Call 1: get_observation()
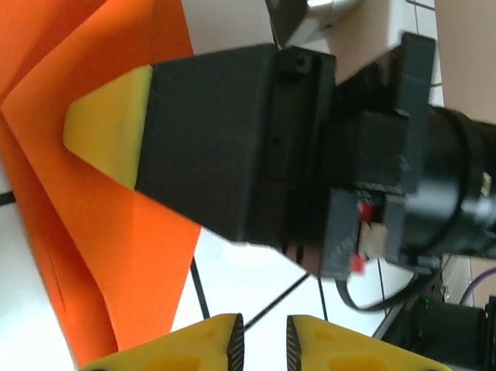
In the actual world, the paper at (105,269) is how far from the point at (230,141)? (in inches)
2.9in

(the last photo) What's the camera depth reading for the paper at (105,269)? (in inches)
5.5in

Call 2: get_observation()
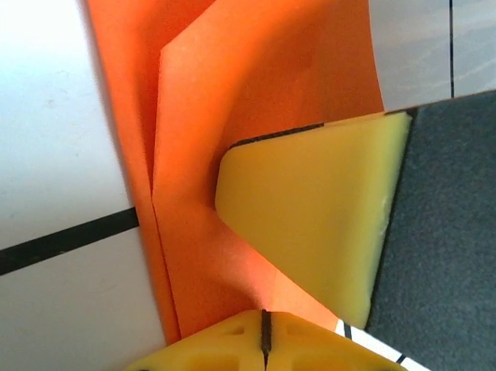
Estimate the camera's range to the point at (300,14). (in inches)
3.7in

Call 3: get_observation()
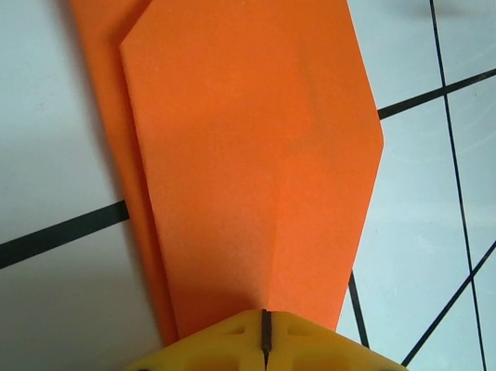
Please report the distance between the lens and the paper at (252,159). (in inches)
3.6in

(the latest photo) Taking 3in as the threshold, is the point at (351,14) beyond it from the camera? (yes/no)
yes

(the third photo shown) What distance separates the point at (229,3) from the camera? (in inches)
3.5in

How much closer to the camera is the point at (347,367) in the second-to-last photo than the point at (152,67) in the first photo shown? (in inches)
1.6in

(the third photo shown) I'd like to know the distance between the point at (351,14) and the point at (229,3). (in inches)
2.3in

